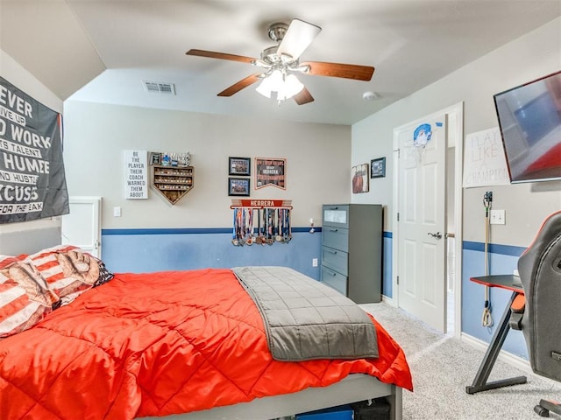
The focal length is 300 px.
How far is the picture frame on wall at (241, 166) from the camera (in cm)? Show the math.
Endpoints: (228, 166), (251, 166)
Real size ≈ 31.5 cm
Size in pixels = 251 - 228 = 23 px
Depth = focal length · real size / size in pixels = 300 · 31.5 / 23 = 410.9 cm
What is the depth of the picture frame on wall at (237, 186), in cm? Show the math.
Endpoints: (228, 186), (250, 186)
Real size ≈ 30.8 cm
Size in pixels = 250 - 228 = 22 px
Depth = focal length · real size / size in pixels = 300 · 30.8 / 22 = 420.0 cm
